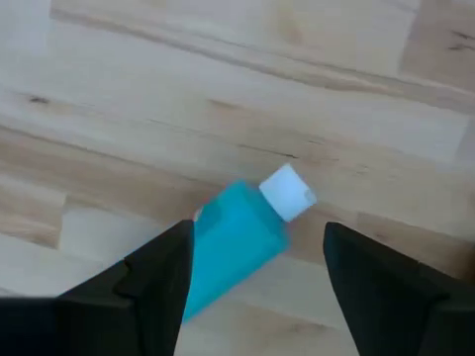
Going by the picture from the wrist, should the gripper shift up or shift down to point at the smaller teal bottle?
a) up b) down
b
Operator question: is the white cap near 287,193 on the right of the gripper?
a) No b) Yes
b
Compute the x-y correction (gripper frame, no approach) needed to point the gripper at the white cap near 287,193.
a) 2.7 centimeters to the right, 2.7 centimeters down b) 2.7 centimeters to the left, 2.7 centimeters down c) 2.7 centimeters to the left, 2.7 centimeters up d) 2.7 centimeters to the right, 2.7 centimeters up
a
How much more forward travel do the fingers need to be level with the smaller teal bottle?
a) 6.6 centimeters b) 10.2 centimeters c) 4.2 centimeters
a
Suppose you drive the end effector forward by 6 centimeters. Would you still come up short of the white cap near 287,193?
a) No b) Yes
b
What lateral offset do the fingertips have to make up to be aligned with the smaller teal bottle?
0.4 centimeters to the left
